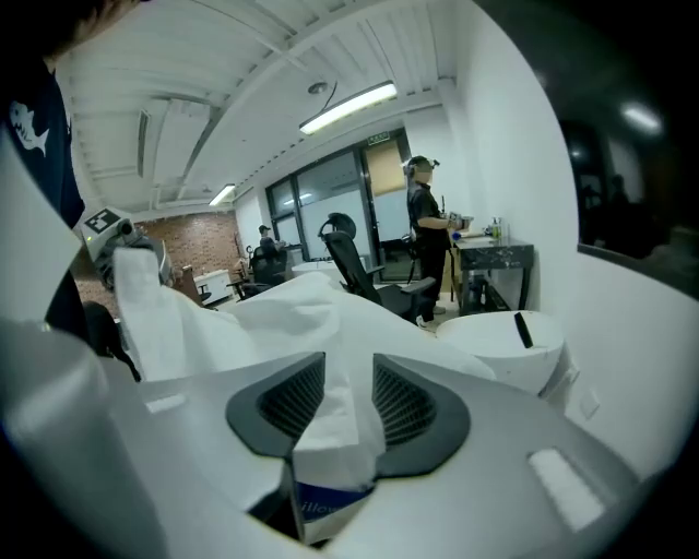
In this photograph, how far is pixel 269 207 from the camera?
12.351ft

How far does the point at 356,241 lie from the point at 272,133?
236.5 cm

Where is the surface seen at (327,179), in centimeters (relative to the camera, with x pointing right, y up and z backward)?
(-48.3, 185.9, -297.5)

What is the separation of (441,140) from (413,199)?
4.720 feet

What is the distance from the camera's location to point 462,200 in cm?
183.4

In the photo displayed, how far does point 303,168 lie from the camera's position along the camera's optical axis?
306.8 centimetres

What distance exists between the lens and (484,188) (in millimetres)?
1442

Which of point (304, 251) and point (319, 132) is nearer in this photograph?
point (319, 132)

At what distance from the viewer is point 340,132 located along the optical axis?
7.037 ft

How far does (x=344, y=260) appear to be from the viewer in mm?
1065

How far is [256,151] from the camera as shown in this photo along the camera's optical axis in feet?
7.582

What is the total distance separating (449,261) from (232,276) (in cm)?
500.1

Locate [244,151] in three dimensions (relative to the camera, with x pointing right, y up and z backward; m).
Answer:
(-1.871, 2.137, -2.170)

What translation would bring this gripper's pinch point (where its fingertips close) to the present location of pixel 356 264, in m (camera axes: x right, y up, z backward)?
(0.032, 0.098, -0.700)

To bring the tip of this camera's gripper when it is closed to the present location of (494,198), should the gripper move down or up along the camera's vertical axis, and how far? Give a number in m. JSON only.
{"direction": "up", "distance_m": 0.804}

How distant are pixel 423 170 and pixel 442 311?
1.499m

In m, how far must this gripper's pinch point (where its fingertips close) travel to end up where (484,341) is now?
0.874

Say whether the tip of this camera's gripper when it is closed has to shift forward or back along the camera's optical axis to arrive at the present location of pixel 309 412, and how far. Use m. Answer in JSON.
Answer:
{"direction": "back", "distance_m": 0.022}

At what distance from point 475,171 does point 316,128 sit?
1944 millimetres

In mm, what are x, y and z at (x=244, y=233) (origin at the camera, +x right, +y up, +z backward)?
(-2996, 1136, -4057)

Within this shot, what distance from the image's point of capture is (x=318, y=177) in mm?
3043

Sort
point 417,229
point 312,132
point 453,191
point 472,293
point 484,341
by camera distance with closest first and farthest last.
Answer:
point 484,341, point 472,293, point 417,229, point 453,191, point 312,132

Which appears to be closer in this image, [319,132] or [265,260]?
[265,260]

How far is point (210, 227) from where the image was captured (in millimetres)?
3466

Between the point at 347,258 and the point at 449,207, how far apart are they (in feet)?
6.146

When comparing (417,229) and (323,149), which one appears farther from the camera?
(323,149)

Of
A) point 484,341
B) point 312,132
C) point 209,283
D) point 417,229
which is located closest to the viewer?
point 484,341
